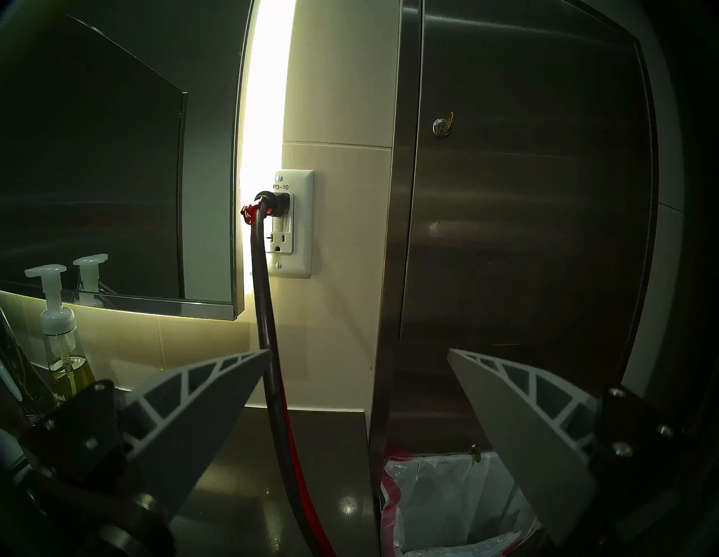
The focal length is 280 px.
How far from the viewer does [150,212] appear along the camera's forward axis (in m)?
0.249

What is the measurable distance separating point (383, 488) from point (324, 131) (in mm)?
525

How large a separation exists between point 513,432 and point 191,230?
29.0 cm

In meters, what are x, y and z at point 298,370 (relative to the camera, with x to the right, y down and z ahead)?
(-0.078, 0.118, 0.348)

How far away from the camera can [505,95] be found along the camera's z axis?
0.932 ft

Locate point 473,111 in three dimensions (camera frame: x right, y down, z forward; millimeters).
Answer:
(131, -192, 287)

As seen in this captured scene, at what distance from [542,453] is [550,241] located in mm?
342

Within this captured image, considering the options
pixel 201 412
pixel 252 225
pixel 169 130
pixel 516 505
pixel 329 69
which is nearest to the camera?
pixel 201 412

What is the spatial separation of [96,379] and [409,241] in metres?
0.505

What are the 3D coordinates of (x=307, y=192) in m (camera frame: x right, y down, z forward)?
(-0.057, -0.097, 0.299)

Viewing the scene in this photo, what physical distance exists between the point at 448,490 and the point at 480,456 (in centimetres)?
9.6

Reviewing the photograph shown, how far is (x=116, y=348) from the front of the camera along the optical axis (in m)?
0.333

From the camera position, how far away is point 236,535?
19.8 centimetres

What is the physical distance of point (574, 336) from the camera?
357 mm

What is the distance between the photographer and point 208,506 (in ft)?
0.719

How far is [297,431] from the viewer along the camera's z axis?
324mm

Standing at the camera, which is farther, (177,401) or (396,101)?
(396,101)

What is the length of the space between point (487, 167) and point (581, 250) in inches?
6.93

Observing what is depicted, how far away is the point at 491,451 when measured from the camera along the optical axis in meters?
0.481

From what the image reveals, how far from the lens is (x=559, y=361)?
0.365 meters

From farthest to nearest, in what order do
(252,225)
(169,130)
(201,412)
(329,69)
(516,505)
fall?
(516,505), (329,69), (169,130), (252,225), (201,412)

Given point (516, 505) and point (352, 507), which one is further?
point (516, 505)

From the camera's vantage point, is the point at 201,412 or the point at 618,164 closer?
the point at 201,412
